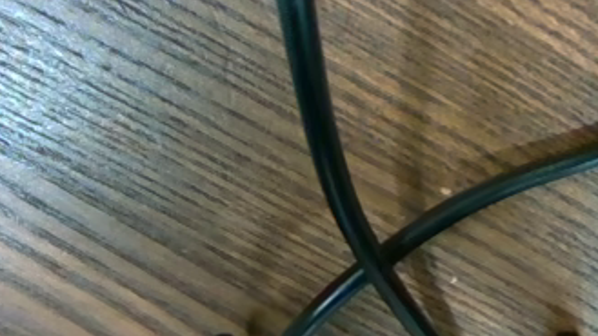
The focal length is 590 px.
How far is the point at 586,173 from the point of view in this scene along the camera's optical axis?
79mm

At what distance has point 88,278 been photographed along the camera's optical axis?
0.342ft

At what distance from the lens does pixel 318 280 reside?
0.311 ft

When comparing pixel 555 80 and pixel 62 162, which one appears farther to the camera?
pixel 62 162

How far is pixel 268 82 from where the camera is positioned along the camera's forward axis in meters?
0.085

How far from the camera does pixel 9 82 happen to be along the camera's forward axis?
0.307 ft

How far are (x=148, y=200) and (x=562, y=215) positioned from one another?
2.47 inches

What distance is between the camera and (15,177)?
10.0cm

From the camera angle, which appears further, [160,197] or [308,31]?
[160,197]

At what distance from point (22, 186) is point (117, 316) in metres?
0.026

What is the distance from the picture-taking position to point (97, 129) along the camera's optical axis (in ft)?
0.307

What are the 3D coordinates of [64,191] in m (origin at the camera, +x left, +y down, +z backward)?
(0.035, 0.004, -0.099)

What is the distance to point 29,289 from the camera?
10.8cm

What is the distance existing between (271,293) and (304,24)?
47 millimetres

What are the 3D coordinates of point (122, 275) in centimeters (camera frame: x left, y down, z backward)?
(2.8, 1.7, -10.3)

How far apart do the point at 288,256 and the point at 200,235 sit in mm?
14
